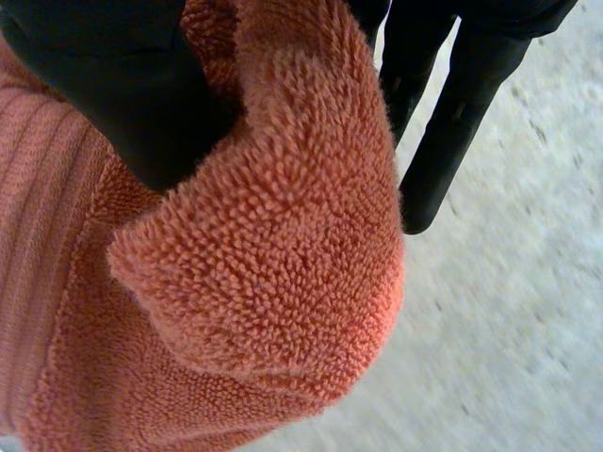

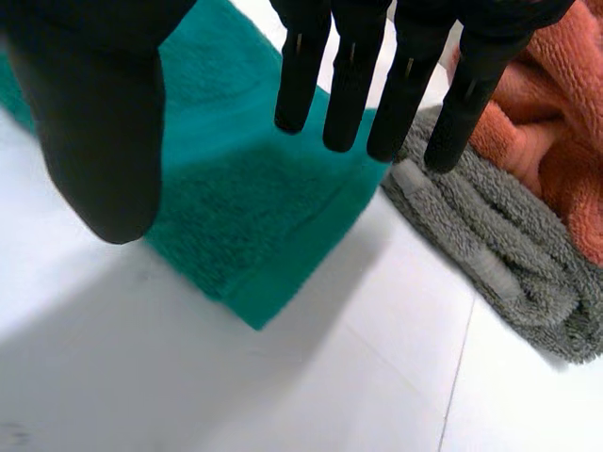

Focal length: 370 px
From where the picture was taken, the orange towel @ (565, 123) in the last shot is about 8 inches away.
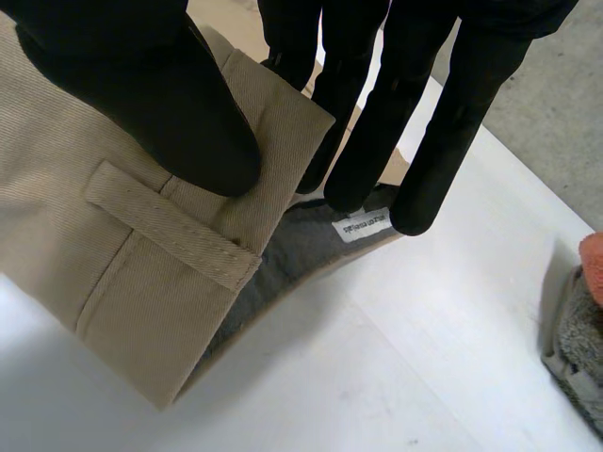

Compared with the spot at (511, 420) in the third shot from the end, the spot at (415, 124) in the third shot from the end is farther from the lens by 4 inches.
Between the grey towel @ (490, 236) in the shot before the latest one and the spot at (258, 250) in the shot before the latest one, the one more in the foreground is the spot at (258, 250) in the shot before the latest one.
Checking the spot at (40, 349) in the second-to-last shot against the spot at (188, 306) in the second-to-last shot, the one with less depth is the spot at (40, 349) in the second-to-last shot.
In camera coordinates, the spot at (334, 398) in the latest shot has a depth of 7 inches.
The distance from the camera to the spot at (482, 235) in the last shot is 14 inches.
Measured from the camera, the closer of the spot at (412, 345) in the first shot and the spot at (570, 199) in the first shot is the spot at (412, 345) in the first shot.
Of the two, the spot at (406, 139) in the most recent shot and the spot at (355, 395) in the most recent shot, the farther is the spot at (406, 139) in the most recent shot.
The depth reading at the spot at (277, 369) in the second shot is 6 inches.
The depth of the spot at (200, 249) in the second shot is 6 inches.
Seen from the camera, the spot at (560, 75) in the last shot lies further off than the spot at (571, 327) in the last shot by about 11 inches.
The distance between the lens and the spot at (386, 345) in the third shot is 9 inches.
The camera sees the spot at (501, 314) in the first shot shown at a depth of 20 inches.
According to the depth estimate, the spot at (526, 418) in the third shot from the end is 19 inches from the camera.
